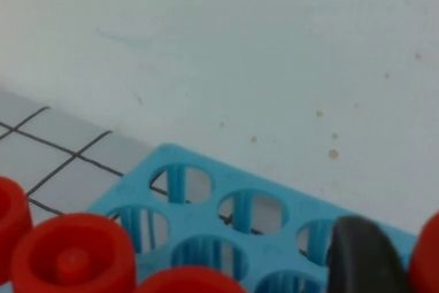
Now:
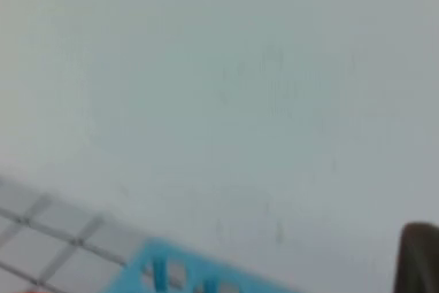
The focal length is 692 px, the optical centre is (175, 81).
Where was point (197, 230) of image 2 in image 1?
[225, 141]
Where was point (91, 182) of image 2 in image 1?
[95, 80]
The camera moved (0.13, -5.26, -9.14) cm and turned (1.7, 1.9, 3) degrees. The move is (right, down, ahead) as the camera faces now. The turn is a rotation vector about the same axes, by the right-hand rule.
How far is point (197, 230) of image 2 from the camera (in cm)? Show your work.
Match in image 1: (225, 141)
Lens distortion: small
Corrected for the turn = (225, 141) rotated by (-1.7, -1.9, -3) degrees = (206, 159)
Parallax in y = 159 - 230 = -71 px
Pixels from centre = 159 - 81 = 78 px
Depth = (focal length * move down - pixels from centre * move ahead) / parallax = (692 * (-5.26) - 78 * (-9.14)) / (-71) = (-3639.92 - (-712.92)) / (-71) = -2927 / (-71) = 41.2 cm
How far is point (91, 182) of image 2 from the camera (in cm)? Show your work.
Match in image 1: (95, 80)
Lens distortion: small
Corrected for the turn = (95, 80) rotated by (-1.7, -1.9, -3) degrees = (72, 105)
Parallax in y = 105 - 182 = -77 px
Pixels from centre = 105 - 81 = 24 px
Depth = (focal length * move down - pixels from centre * move ahead) / parallax = (692 * (-5.26) - 24 * (-9.14)) / (-77) = (-3639.92 - (-219.36)) / (-77) = -3420.56 / (-77) = 44.4 cm
